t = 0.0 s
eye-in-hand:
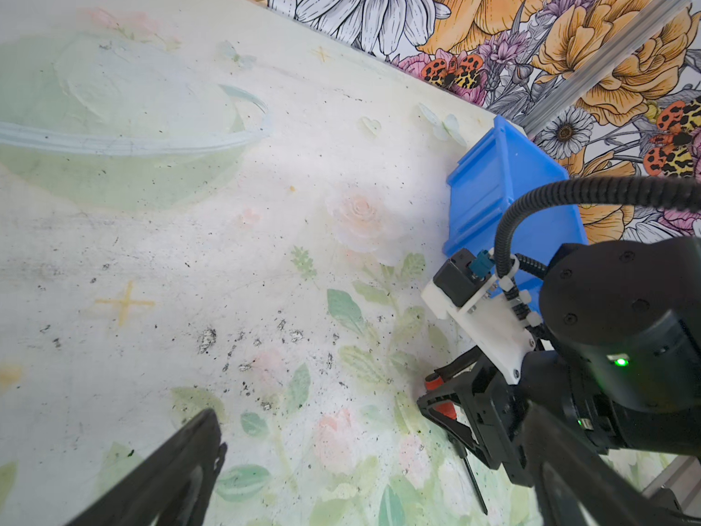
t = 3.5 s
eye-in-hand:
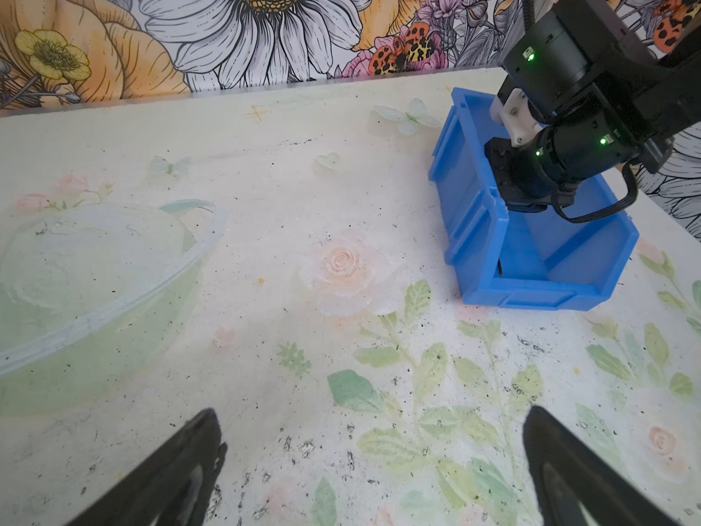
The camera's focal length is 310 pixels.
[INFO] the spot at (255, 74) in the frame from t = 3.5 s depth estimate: 51.5 cm
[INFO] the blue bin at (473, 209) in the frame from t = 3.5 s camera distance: 30.4 cm
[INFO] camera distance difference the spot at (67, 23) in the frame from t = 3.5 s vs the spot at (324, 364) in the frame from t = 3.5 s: 9.2 cm
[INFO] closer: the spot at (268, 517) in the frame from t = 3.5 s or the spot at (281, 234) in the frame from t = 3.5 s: The spot at (268, 517) in the frame from t = 3.5 s
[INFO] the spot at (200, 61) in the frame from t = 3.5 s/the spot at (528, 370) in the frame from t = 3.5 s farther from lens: The spot at (200, 61) in the frame from t = 3.5 s
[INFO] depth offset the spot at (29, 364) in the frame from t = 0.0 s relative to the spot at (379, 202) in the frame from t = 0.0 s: -19.7 cm
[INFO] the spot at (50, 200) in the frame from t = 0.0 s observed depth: 24.4 cm
